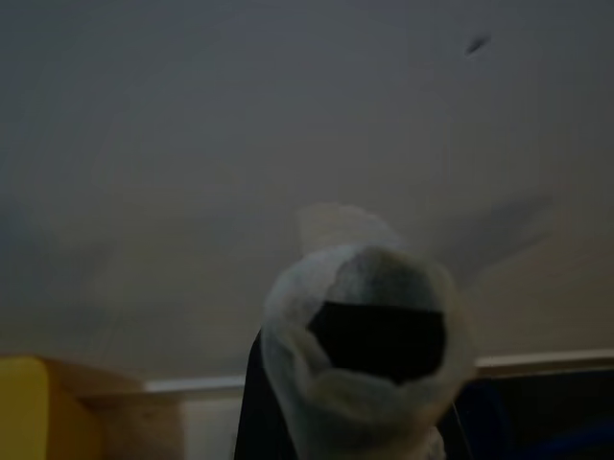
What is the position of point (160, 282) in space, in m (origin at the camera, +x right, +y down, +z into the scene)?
(-0.135, 0.048, 0.353)

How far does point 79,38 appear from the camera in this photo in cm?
18.1

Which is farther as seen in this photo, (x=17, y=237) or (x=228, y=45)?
(x=17, y=237)

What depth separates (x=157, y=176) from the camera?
255 millimetres

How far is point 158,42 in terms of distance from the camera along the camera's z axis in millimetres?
188

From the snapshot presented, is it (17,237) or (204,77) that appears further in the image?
(17,237)

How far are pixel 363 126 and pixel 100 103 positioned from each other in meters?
0.150

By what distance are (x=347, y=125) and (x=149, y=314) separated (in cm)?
29.2

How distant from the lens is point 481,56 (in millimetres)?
215

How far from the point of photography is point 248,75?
0.208 m

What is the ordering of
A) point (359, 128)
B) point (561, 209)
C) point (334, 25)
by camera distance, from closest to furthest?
1. point (334, 25)
2. point (359, 128)
3. point (561, 209)

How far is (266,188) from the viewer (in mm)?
275

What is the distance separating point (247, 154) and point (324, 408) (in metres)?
0.197

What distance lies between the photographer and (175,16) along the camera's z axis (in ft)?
0.588

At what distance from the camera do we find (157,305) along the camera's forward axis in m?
0.387

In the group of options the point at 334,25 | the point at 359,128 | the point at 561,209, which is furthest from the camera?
the point at 561,209

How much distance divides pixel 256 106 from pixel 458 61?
11.5 cm

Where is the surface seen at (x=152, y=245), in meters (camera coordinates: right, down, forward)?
(-0.126, 0.013, 0.311)

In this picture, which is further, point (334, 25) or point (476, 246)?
point (476, 246)

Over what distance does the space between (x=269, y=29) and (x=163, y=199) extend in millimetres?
140

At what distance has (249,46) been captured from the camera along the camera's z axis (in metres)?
0.195

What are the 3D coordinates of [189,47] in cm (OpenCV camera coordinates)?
(-5.9, -8.9, 19.1)

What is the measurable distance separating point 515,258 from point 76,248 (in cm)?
40.4
